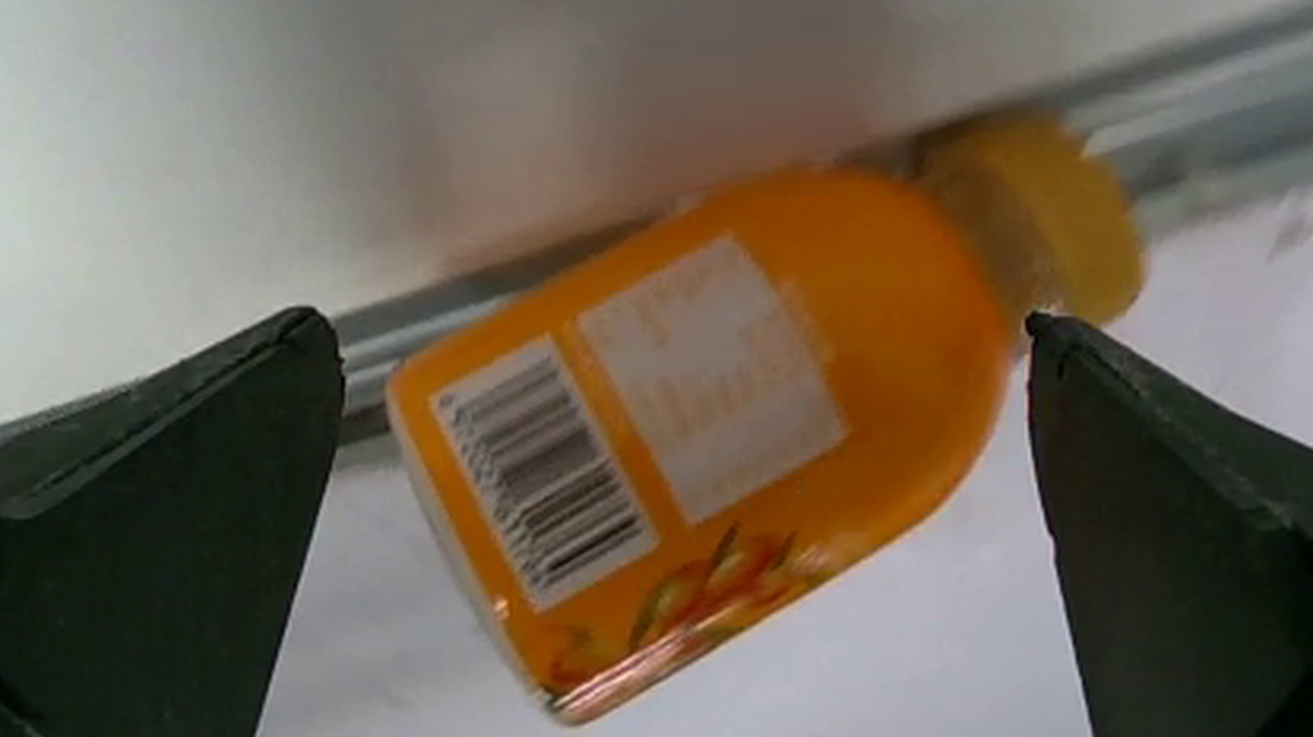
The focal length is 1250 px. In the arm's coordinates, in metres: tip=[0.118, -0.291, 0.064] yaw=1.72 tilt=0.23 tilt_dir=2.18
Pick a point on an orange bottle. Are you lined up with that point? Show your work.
Orange bottle: at (751, 393)
Spot straight below the gripper: (618, 66)
Error right in the image ≈ 0.011 m
Error up in the image ≈ -0.026 m
Image right, in the arm's axes = (cos(yaw), sin(yaw)) = (cos(1.72), sin(1.72)) = (-0.149, 0.989)
Image up, in the arm's axes = (-sin(yaw), cos(yaw)) = (-0.989, -0.149)
Move = error right * image right + error up * image up = 0.011 * (-0.149, 0.989) + (-0.026) * (-0.989, -0.149) = (0.024, 0.015) m
Goal = tip + move = (0.118, -0.291) + (0.024, 0.015) = (0.142, -0.276) m
Distance to move = sqrt(0.024^2 + 0.015^2) = 0.028 m
Lined up (within 0.02 m)? 0.028 >= 0.02, so no
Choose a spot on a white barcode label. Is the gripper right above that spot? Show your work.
White barcode label: at (561, 504)
Spot straight below the gripper: (618, 66)
Error right in the image ≈ -0.017 m
Error up in the image ≈ -0.033 m
Image right, in the arm's axes = (cos(yaw), sin(yaw)) = (cos(1.72), sin(1.72)) = (-0.149, 0.989)
Image up, in the arm's axes = (-sin(yaw), cos(yaw)) = (-0.989, -0.149)
Move = error right * image right + error up * image up = -0.017 * (-0.149, 0.989) + (-0.033) * (-0.989, -0.149) = (0.035, -0.012) m
Goal = tip + move = (0.118, -0.291) + (0.035, -0.012) = (0.153, -0.303) m
Distance to move = sqrt(0.035^2 + (-0.012)^2) = 0.037 m
Lined up (within 0.02 m)? 0.037 >= 0.02, so no
